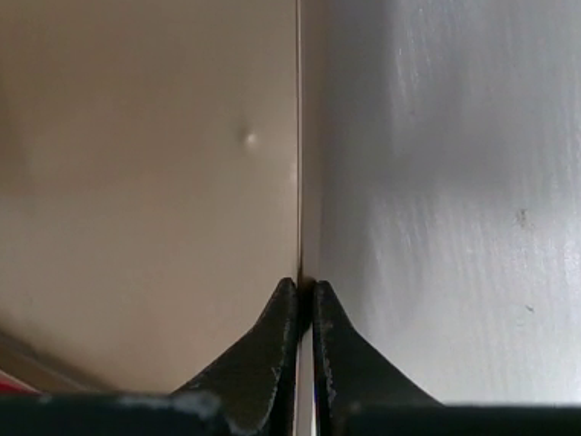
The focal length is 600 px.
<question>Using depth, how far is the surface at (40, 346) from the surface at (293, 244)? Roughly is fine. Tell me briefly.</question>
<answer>It comes to 13cm.</answer>
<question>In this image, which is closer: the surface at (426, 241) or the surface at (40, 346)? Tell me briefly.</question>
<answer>The closer one is the surface at (426, 241).</answer>
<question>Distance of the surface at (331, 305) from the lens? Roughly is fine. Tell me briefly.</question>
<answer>Its depth is about 12cm.</answer>
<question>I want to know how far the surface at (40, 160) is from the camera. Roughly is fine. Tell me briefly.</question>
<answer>About 19cm.</answer>
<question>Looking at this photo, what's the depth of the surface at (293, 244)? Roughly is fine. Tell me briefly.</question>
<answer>15cm.</answer>
